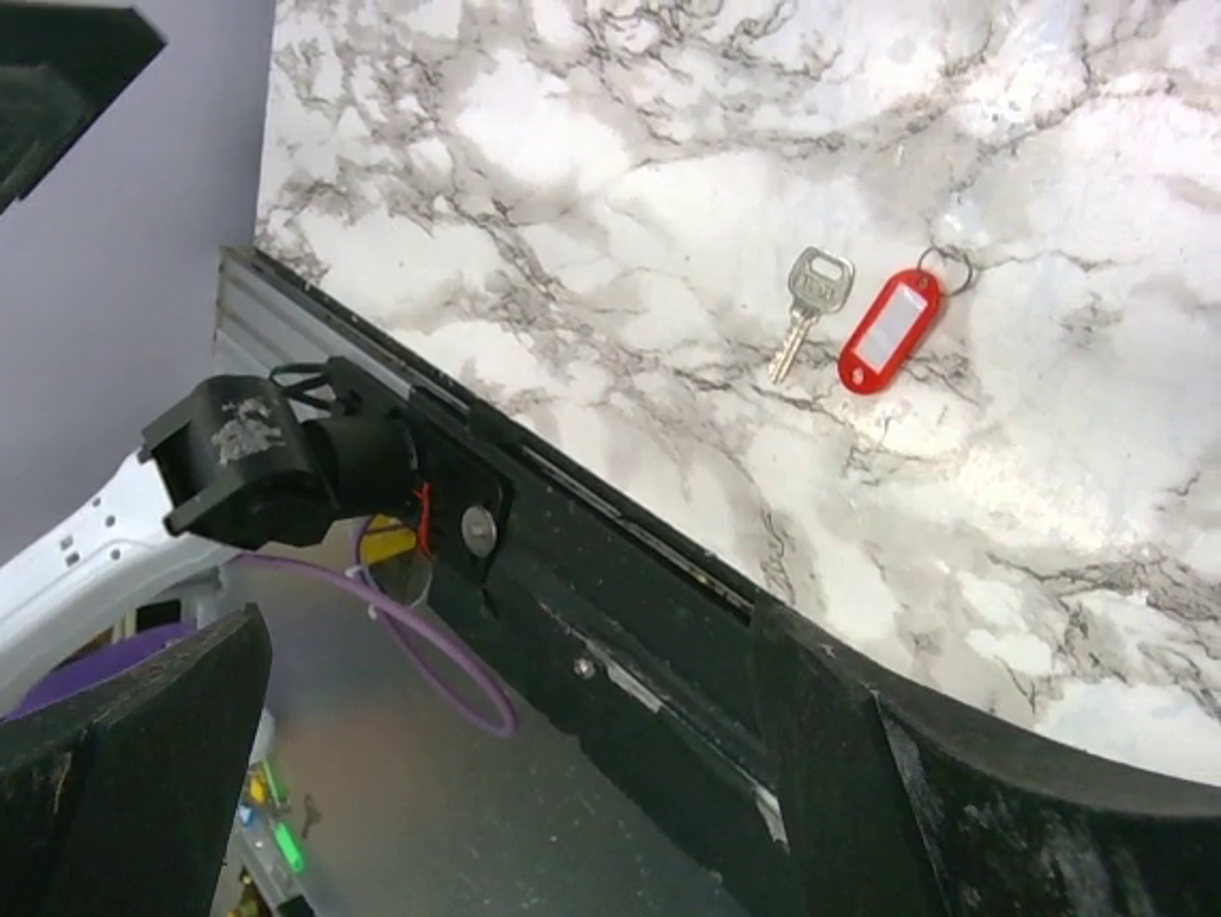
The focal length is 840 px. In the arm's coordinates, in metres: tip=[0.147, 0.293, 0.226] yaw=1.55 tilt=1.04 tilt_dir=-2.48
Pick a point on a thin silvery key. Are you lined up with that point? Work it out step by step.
Thin silvery key: at (823, 277)
Spot straight below the gripper: (972, 513)
Error right in the picture ≈ -0.057 m
Error up in the picture ≈ 0.087 m
Picture right, in the arm's axes = (cos(yaw), sin(yaw)) = (cos(1.55), sin(1.55)) = (0.021, 1.000)
Picture up, in the arm's axes = (-sin(yaw), cos(yaw)) = (-1.000, 0.021)
Move = error right × picture right + error up × picture up = -0.057 × (0.021, 1.000) + 0.087 × (-1.000, 0.021) = (-0.088, -0.055) m
Target = tip + move = (0.147, 0.293) + (-0.088, -0.055) = (0.059, 0.238) m
Length of the move = √((-0.088)² + (-0.055)²) = 0.104 m
Lined up (within 0.02 m)? 0.104 ≥ 0.02, so no
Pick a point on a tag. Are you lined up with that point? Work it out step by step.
Tag: at (905, 311)
Spot straight below the gripper: (972, 513)
Error right in the picture ≈ -0.024 m
Error up in the picture ≈ 0.072 m
Picture right, in the arm's axes = (cos(yaw), sin(yaw)) = (cos(1.55), sin(1.55)) = (0.021, 1.000)
Picture up, in the arm's axes = (-sin(yaw), cos(yaw)) = (-1.000, 0.021)
Move = error right × picture right + error up × picture up = -0.024 × (0.021, 1.000) + 0.072 × (-1.000, 0.021) = (-0.073, -0.022) m
Target = tip + move = (0.147, 0.293) + (-0.073, -0.022) = (0.074, 0.271) m
Length of the move = √((-0.073)² + (-0.022)²) = 0.076 m
Lined up (within 0.02 m)? 0.076 ≥ 0.02, so no
